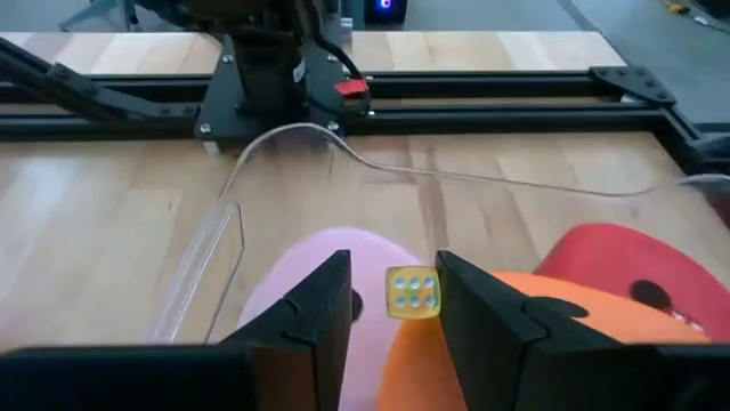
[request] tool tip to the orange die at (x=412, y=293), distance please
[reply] 1.2 centimetres.
